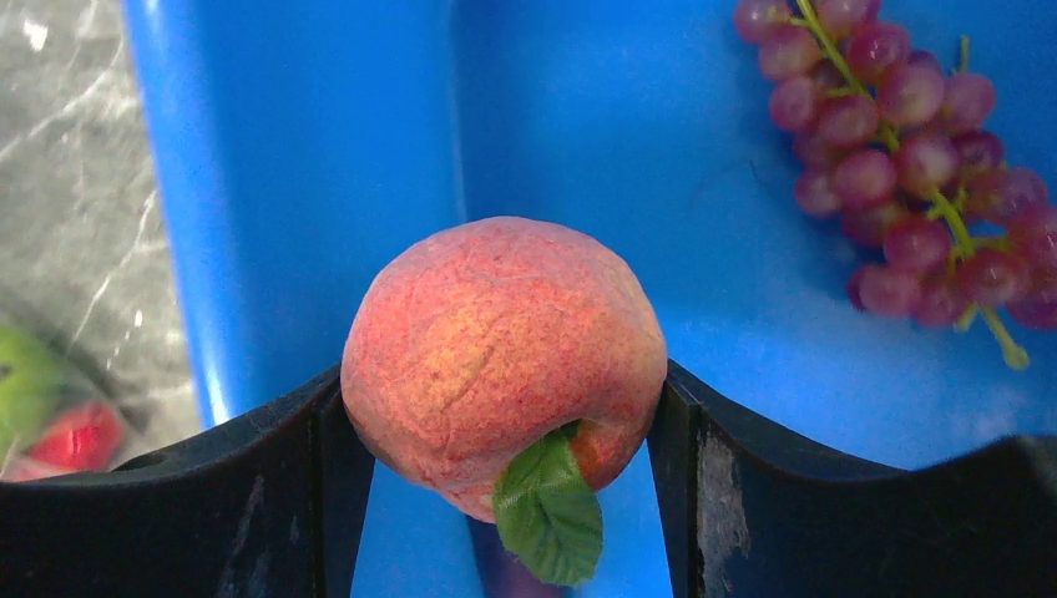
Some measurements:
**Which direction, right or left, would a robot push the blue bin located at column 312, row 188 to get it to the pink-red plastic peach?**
Right

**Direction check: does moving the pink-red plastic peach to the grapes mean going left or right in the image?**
Right

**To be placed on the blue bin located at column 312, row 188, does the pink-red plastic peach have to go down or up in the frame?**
Up

